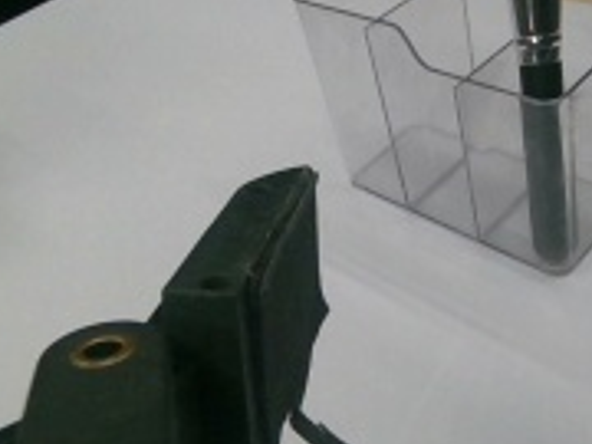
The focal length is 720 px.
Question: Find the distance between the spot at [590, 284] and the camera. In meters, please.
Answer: 0.270 metres.

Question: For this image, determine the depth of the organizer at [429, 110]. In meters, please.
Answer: 0.270 metres.

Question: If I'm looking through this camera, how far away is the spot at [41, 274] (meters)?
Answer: 0.372 metres.

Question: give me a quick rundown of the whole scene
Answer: A dark green gripper comes in from the bottom left over a plain white surface. At the upper right there's a clear plastic organizer with dividers, and a dark-handled item with a shiny metal band stands in one of its compartments. The rest of the surface is mostly empty.

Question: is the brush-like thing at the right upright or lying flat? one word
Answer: Upright

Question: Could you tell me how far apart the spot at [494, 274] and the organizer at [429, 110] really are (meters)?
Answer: 0.074 metres.

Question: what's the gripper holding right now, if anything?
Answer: Nothing that I can see

